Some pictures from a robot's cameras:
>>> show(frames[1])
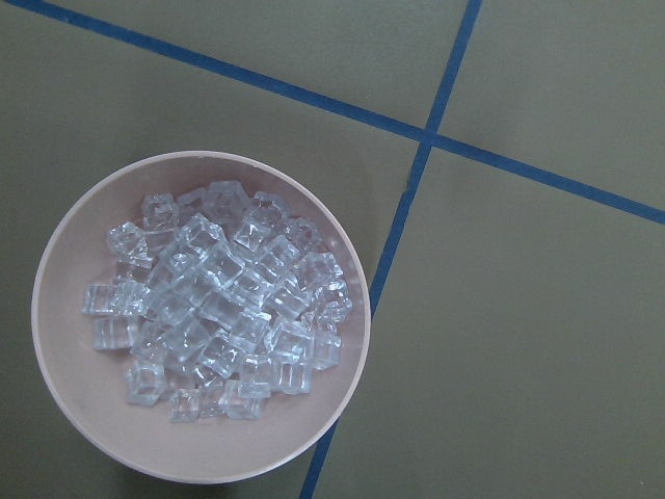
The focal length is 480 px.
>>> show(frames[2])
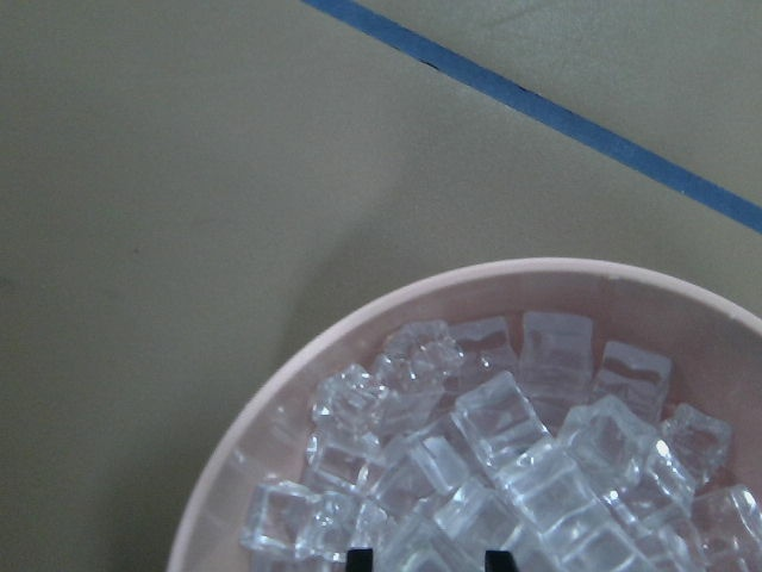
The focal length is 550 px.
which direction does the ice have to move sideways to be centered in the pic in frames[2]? left
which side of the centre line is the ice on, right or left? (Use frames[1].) left
